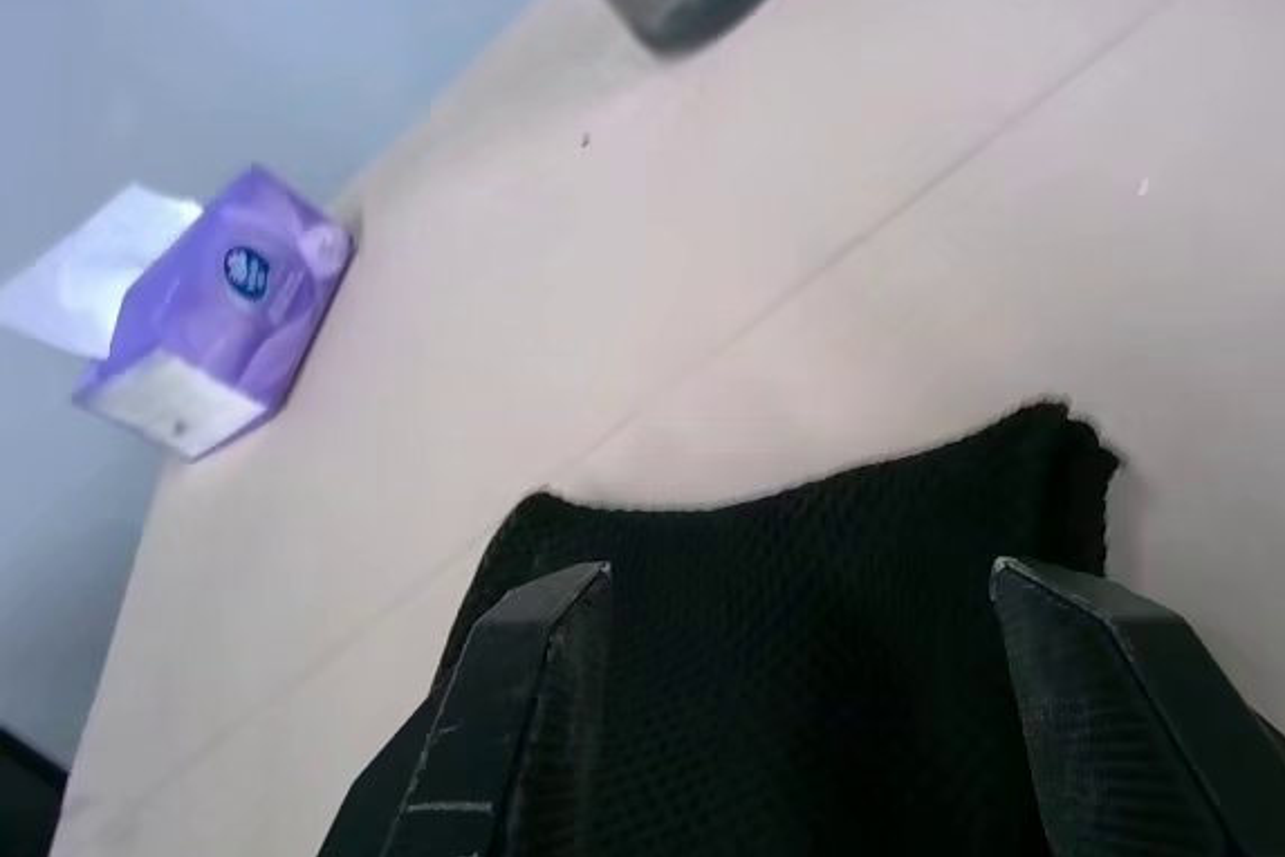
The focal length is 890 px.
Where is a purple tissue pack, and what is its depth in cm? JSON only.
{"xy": [220, 317], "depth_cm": 42.8}
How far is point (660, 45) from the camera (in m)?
0.357
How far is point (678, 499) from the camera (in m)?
0.222
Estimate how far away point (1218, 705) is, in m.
0.066
